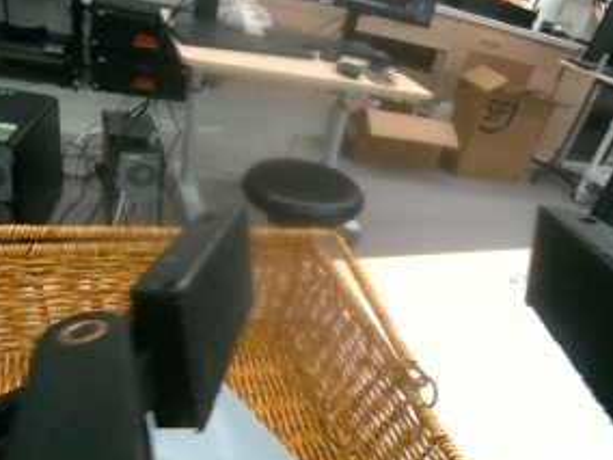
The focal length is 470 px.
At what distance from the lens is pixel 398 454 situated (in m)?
0.280

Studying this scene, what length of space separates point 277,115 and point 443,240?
33.99 inches

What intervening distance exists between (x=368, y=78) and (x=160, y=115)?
1.317m

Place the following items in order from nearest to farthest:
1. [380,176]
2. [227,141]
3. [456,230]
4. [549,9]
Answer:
1. [227,141]
2. [456,230]
3. [380,176]
4. [549,9]

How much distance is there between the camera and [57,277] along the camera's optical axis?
1.115 ft

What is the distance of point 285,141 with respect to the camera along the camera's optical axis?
2.086m

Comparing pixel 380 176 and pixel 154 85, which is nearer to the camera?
pixel 380 176

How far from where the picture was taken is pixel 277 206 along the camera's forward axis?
111.5 centimetres

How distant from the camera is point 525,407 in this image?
399mm

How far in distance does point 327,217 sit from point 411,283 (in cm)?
61.6

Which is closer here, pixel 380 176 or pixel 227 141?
pixel 227 141

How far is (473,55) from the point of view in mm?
2706

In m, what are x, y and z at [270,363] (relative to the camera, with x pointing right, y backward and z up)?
(-0.027, -0.376, -0.105)

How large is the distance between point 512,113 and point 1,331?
266.5 centimetres

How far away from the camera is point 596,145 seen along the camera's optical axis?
315.0cm

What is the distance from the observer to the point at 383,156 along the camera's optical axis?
247.0cm

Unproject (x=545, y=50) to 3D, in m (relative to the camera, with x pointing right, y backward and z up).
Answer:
(1.484, -2.773, 1.117)

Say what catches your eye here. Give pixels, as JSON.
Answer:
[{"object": "cloth", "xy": [223, 448]}]
